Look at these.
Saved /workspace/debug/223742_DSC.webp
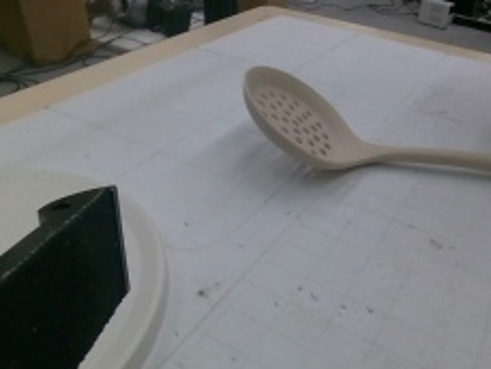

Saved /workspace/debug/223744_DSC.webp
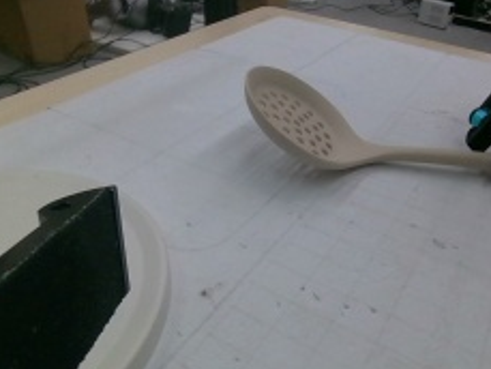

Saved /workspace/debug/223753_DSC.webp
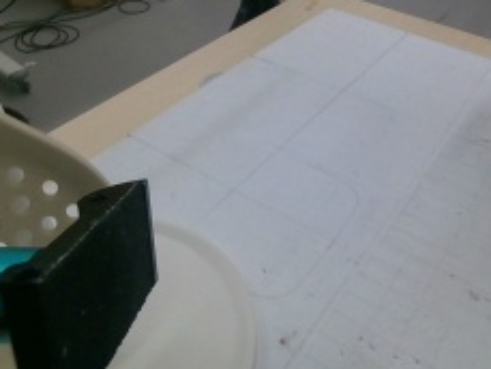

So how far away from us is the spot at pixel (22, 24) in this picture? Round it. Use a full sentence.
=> The spot at pixel (22, 24) sits 206 centimeters from the camera.
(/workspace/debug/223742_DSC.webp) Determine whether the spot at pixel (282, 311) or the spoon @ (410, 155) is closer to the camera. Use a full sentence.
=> Looking at the spot at pixel (282, 311) and the spoon @ (410, 155), what sits nearer the lens is the spot at pixel (282, 311).
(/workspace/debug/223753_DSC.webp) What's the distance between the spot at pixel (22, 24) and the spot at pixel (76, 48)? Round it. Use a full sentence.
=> The estimated distance from the spot at pixel (76, 48) to the spot at pixel (22, 24) is 32 centimeters.
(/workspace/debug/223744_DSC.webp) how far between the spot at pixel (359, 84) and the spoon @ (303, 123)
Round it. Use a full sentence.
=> The 3D distance between the spot at pixel (359, 84) and the spoon @ (303, 123) comes to 17 centimeters.
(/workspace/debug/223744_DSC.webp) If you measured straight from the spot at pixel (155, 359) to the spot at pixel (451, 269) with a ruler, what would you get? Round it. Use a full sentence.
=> Between the spot at pixel (155, 359) and the spot at pixel (451, 269), the distance is 17 centimeters.
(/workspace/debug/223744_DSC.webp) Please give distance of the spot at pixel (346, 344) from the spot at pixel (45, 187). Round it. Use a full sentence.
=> The distance separating the spot at pixel (346, 344) and the spot at pixel (45, 187) is roughly 21 centimeters.
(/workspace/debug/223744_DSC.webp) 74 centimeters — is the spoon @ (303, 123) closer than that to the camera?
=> Yes.
